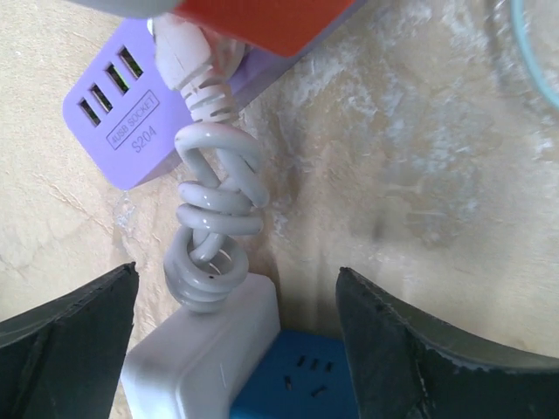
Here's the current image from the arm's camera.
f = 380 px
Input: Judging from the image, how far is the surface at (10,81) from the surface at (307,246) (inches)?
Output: 7.4 in.
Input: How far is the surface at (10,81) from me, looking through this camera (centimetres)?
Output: 20.1 cm.
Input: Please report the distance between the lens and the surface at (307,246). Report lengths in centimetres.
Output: 18.0 cm.
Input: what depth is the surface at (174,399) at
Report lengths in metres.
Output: 0.124 m.
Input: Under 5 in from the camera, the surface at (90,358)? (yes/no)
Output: Yes.
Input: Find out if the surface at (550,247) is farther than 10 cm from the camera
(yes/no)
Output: Yes.
